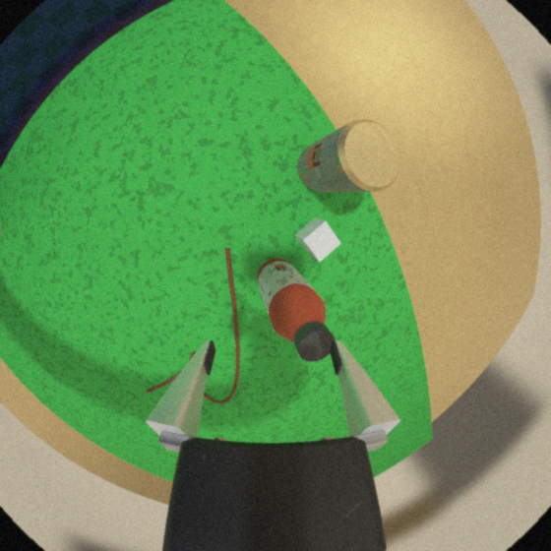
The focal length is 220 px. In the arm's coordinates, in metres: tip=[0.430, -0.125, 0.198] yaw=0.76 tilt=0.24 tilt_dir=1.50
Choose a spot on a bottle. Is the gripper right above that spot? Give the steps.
Bottle: pixel (294, 309)
Where the gripper would land: (246, 259)
Error right in the image ≈ 0.029 m
Error up in the image ≈ -0.010 m
Image right, in the arm's axes = (cos(yaw), sin(yaw)) = (cos(0.76), sin(0.76)) = (0.725, 0.689)
Image up, in the arm's axes = (-sin(yaw), cos(yaw)) = (-0.689, 0.725)
Move = error right × image right + error up × image up = 0.029 × (0.725, 0.689) + (-0.010) × (-0.689, 0.725) = (0.028, 0.013) m
New position = tip + move = (0.430, -0.125) + (0.028, 0.013) = (0.458, -0.112) m
Length of the move = √(0.028² + 0.013²) = 0.031 m
Lined up (within 0.02 m)? 0.031 ≥ 0.02, so no
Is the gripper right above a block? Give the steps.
Block: pixel (318, 239)
Where the gripper would land: (246, 259)
Error right in the image ≈ 0.083 m
Error up in the image ≈ 0.030 m
Image right, in the arm's axes = (cos(yaw), sin(yaw)) = (cos(0.76), sin(0.76)) = (0.725, 0.689)
Image up, in the arm's axes = (-sin(yaw), cos(yaw)) = (-0.689, 0.725)
Move = error right × image right + error up × image up = 0.083 × (0.725, 0.689) + 0.030 × (-0.689, 0.725) = (0.040, 0.079) m
New position = tip + move = (0.430, -0.125) + (0.040, 0.079) = (0.470, -0.046) m
Length of the move = √(0.040² + 0.079²) = 0.089 m
Lined up (within 0.02 m)? 0.089 ≥ 0.02, so no
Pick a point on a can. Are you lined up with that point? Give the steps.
Can: pixel (351, 159)
Where the gripper would land: (246, 259)
Error right in the image ≈ 0.074 m
Error up in the image ≈ 0.113 m
Image right, in the arm's axes = (cos(yaw), sin(yaw)) = (cos(0.76), sin(0.76)) = (0.725, 0.689)
Image up, in the arm's axes = (-sin(yaw), cos(yaw)) = (-0.689, 0.725)
Move = error right × image right + error up × image up = 0.074 × (0.725, 0.689) + 0.113 × (-0.689, 0.725) = (-0.024, 0.133) m
New position = tip + move = (0.430, -0.125) + (-0.024, 0.133) = (0.406, 0.008) m
Length of the move = √((-0.024)² + 0.133²) = 0.135 m
Lined up (within 0.02 m)? 0.135 ≥ 0.02, so no
